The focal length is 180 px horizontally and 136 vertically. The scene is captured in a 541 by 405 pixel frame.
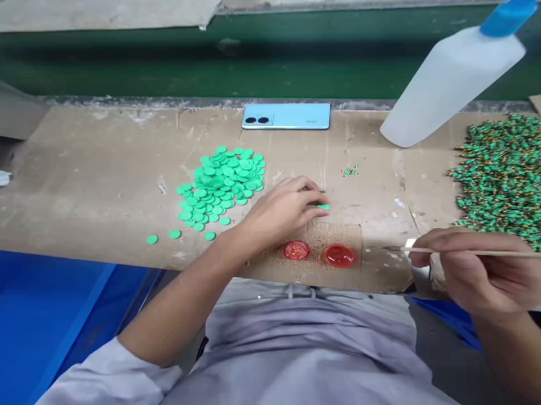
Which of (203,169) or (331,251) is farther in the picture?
(203,169)

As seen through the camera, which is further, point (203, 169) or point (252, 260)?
point (203, 169)

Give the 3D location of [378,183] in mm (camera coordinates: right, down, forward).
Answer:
(174, -40, 265)

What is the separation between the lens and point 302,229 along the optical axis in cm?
26.2

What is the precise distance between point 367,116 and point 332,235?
296mm

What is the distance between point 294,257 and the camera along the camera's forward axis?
0.220 m

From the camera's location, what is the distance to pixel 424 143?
0.895 ft

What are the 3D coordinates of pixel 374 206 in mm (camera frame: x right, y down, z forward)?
(160, 9, 253)

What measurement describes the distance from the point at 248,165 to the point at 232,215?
0.116m

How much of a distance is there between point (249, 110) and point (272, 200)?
0.887ft

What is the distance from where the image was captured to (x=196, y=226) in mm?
299

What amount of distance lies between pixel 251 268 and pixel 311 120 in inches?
13.63

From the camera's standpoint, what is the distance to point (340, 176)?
0.918 ft

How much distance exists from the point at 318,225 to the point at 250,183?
14.2 centimetres

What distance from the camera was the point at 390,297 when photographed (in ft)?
0.996

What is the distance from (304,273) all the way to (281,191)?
0.158m

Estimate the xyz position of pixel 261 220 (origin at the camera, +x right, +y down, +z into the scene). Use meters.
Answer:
(-0.010, 0.028, 0.206)

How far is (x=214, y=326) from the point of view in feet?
1.153

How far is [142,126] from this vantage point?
0.398 meters

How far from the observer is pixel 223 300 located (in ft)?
1.249
